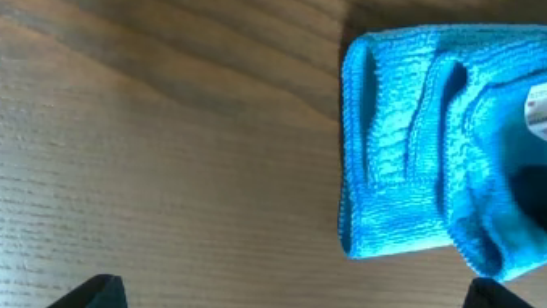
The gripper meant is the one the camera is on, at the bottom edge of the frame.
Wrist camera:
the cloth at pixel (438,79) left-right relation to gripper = right
